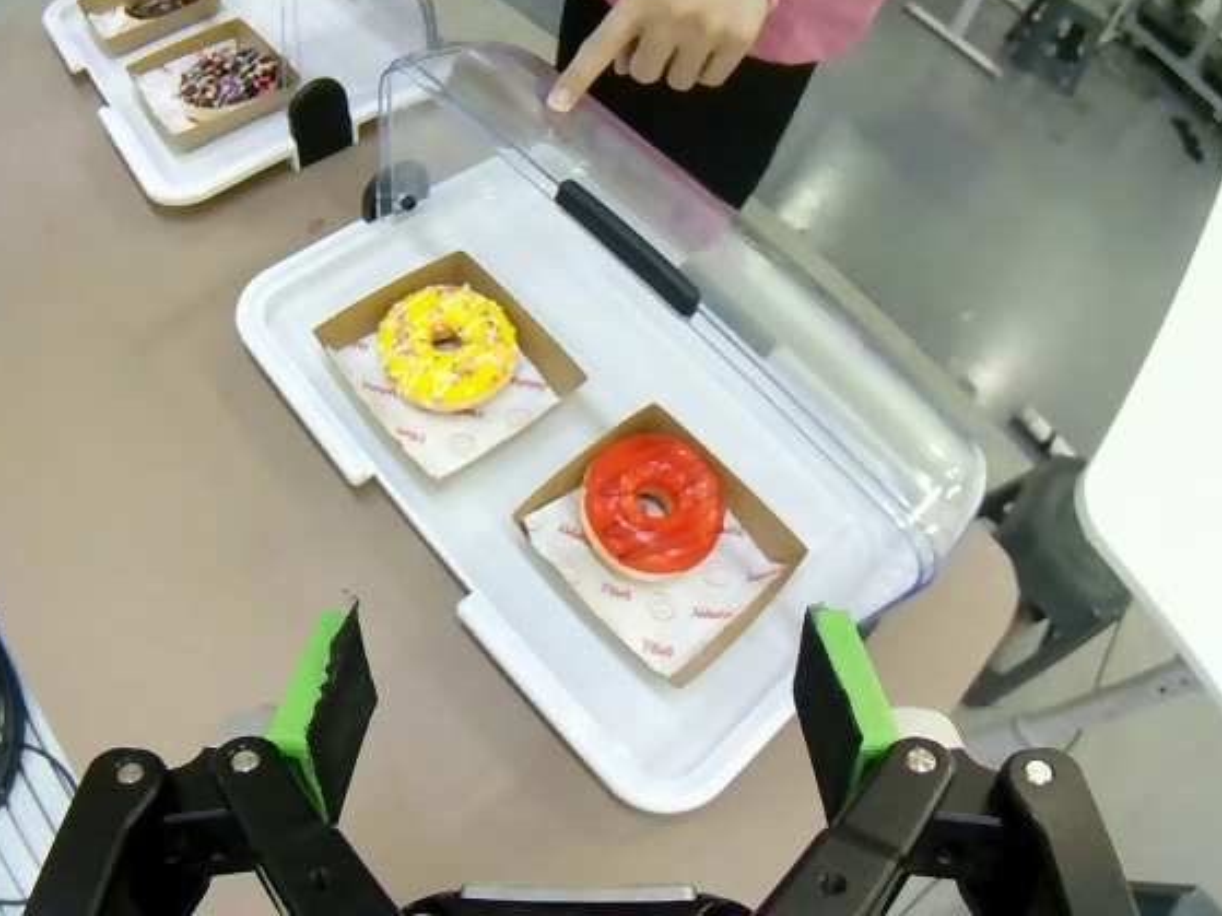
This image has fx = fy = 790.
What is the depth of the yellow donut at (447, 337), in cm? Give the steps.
Real span ≈ 9.0 cm
Edge pixels: (389, 377), (506, 318)
Apparent span = √((506 − 389)² + (377 − 318)²) = 131 px
Depth = focal length × real span / apparent span = 790 × 9.0 / 131 = 54.3 cm
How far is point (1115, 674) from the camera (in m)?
1.378
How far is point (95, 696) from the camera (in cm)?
39.9
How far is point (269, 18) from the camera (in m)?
0.728
